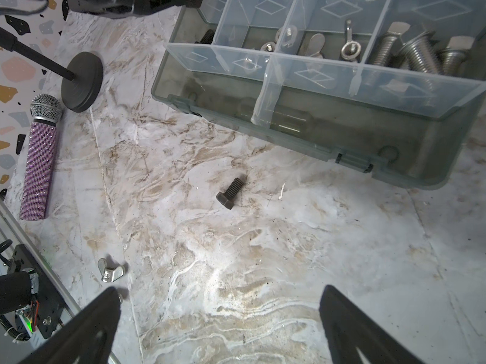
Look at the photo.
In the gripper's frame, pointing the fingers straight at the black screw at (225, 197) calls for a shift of 0.5 cm to the right and 3.3 cm down.
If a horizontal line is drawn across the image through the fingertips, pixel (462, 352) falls below it.
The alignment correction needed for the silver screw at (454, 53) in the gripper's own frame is 18.4 cm to the right and 10.0 cm up.
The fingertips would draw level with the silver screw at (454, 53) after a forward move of 12.6 cm.
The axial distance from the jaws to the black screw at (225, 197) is 13.8 cm.
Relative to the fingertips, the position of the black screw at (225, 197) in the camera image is higher.
